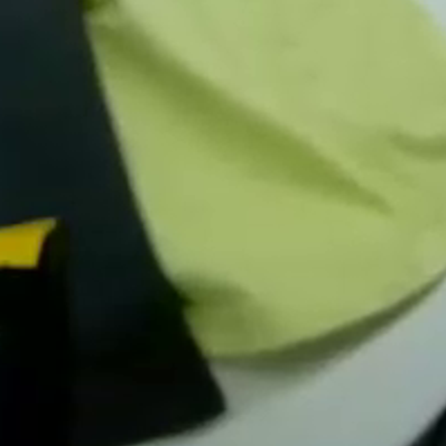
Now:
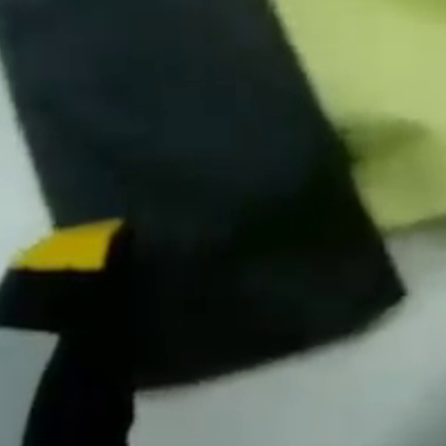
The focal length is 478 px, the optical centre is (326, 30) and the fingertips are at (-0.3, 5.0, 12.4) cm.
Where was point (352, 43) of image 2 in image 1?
[192, 209]
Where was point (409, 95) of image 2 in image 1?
[233, 256]
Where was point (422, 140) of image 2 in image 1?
[241, 294]
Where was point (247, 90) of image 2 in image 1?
[102, 242]
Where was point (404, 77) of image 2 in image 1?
[232, 238]
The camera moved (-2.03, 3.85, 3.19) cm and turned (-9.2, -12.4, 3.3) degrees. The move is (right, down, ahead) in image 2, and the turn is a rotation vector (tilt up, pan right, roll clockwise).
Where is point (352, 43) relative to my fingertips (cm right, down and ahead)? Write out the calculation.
Same point in image 1: (192, 209)
Lens distortion: too large to triangulate
Depth by eye ≈ 16.9 cm
Right of the camera = (x - centre x) * depth / focal length = (352 - 326) * 16.9 / 478 = 0.9 cm
Down from the camera = (y - centre y) * depth / focal length = (43 - 30) * 16.9 / 478 = 0.5 cm
From the fingertips = (right, down, depth) - fingertips = (0.9, 0.5, 16.9) - (-0.3, 5.0, 12.4) = (1.2, -4.5, 4.5) cm
If I closed now, would that point be between the fingertips? no
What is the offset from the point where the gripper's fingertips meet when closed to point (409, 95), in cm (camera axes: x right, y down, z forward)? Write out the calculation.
Same point in image 1: (233, 256)
Lens distortion: too large to triangulate
Depth by eye ≈ 15.4 cm
Right of the camera = (x - centre x) * depth / focal length = (409 - 326) * 15.4 / 478 = 2.7 cm
Down from the camera = (y - centre y) * depth / focal length = (95 - 30) * 15.4 / 478 = 2.1 cm
From the fingertips = (right, down, depth) - fingertips = (2.7, 2.1, 15.4) - (-0.3, 5.0, 12.4) = (3.0, -2.9, 3.0) cm
If I closed now, would that point be between the fingertips? no
